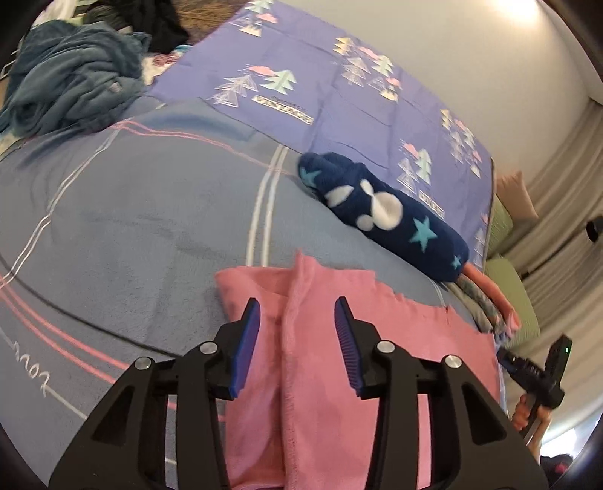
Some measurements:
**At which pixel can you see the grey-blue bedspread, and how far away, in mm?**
132,211, 196 mm

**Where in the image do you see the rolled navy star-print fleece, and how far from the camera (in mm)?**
384,219, 347 mm

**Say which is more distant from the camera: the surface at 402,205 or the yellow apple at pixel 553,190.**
not in view

